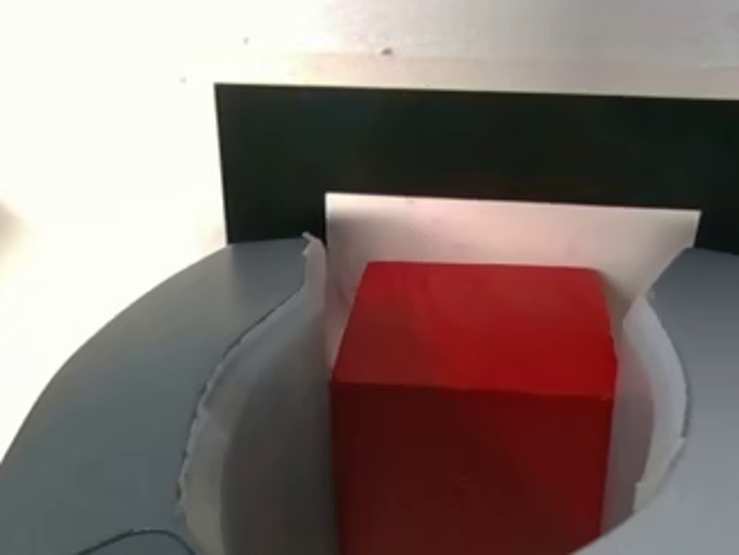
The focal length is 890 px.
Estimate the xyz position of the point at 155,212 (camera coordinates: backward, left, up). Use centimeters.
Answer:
(-15.7, 3.8, 1.1)

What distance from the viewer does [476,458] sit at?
12.9 cm

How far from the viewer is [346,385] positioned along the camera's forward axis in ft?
0.420

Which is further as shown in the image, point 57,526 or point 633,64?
point 633,64

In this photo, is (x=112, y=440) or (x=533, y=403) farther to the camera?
(x=533, y=403)

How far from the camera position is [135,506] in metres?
0.078

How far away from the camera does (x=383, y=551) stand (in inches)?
5.36

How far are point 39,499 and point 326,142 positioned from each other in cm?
8.3

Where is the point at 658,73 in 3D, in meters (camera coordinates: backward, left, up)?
(-0.136, -0.043, 0.030)

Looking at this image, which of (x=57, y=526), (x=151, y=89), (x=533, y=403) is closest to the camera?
(x=57, y=526)

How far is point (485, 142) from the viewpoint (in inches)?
5.68

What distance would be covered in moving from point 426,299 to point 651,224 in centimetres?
3.9

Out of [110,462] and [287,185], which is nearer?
[110,462]

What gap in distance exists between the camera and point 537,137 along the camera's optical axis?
143mm

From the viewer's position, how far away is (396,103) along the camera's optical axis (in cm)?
14.3

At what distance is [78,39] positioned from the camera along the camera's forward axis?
0.472 feet

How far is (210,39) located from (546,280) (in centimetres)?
6.7

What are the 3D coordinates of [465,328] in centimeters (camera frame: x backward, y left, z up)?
(-13.9, -1.5, -0.8)

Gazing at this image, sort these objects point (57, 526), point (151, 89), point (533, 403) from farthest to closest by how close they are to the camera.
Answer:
point (151, 89), point (533, 403), point (57, 526)

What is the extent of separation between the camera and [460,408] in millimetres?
127

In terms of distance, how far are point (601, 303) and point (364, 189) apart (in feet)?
0.140

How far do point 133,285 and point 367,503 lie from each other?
6.3 cm
